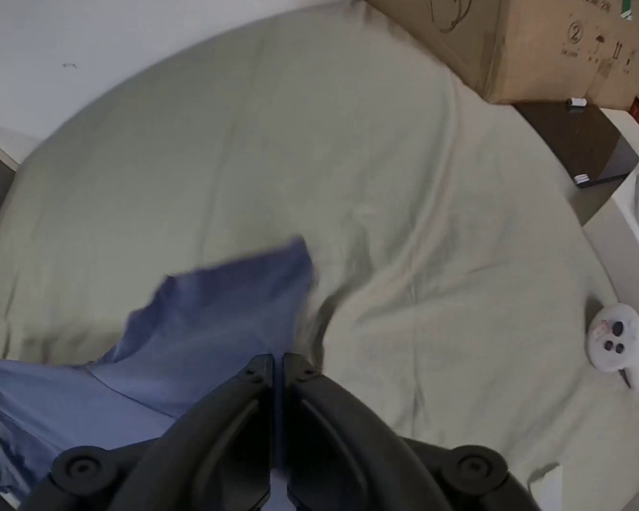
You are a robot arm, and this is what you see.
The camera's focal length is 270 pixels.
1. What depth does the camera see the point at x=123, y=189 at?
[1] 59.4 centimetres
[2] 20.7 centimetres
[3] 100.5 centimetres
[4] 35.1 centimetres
4
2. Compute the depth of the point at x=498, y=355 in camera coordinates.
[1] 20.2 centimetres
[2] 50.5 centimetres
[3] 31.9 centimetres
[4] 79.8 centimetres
1
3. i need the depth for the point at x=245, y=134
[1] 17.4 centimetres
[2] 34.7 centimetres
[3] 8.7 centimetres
2
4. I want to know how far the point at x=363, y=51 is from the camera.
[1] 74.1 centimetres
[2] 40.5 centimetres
2
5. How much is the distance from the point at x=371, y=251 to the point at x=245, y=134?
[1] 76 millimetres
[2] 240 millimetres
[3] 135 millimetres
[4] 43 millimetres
2
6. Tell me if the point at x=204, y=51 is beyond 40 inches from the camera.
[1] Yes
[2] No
2
